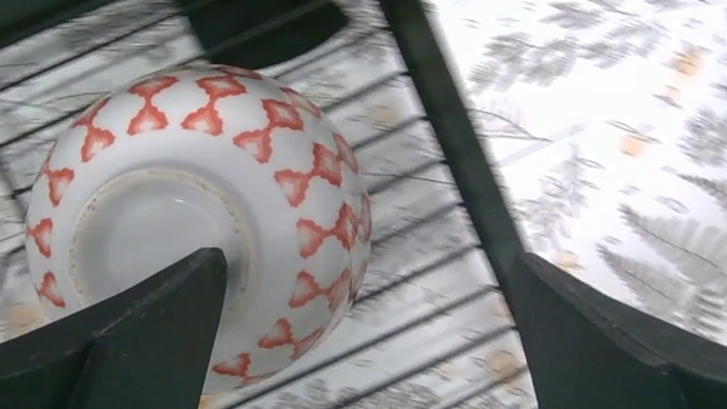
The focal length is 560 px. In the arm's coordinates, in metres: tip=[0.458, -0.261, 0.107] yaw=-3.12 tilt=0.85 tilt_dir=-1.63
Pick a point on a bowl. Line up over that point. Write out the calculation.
Bowl: at (203, 155)
Spot straight below the gripper: (360, 249)
Offset right in the picture ≈ -0.043 m
Offset up in the picture ≈ 0.029 m
Picture right, in the arm's axes = (cos(yaw), sin(yaw)) = (cos(-3.12), sin(-3.12)) = (-1.000, -0.022)
Picture up, in the arm's axes = (-sin(yaw), cos(yaw)) = (0.022, -1.000)
Move = offset right * picture right + offset up * picture up = -0.043 * (-1.000, -0.022) + 0.029 * (0.022, -1.000) = (0.044, -0.028) m
Goal = tip + move = (0.458, -0.261) + (0.044, -0.028) = (0.502, -0.289) m
Distance to move = sqrt(0.044^2 + (-0.028)^2) = 0.052 m
Lined up to begin with (within 0.02 m)? 0.052 >= 0.02, so no
